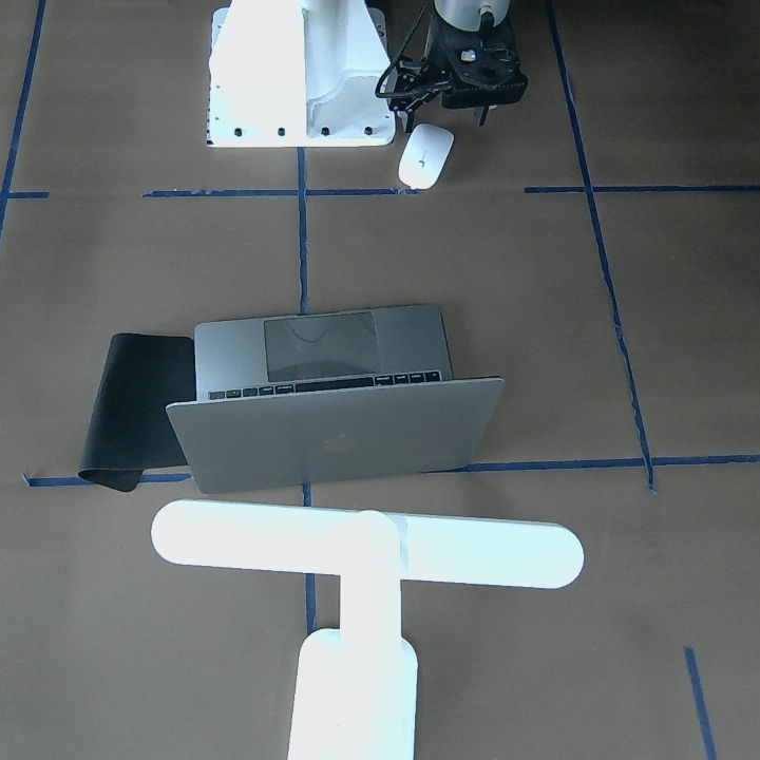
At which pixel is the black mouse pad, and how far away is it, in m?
(131, 432), 0.838 m
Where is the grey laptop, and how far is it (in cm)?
(278, 403), 65.0 cm
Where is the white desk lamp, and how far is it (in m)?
(355, 692), 0.423 m
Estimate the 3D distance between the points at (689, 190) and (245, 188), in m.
0.623
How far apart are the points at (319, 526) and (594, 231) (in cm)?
70.1
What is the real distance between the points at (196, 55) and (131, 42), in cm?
10.4
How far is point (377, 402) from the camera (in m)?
0.663
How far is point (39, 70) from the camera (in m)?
1.067
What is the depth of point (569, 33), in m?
1.140
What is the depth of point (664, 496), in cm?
84.4
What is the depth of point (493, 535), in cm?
46.8
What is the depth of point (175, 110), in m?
1.050
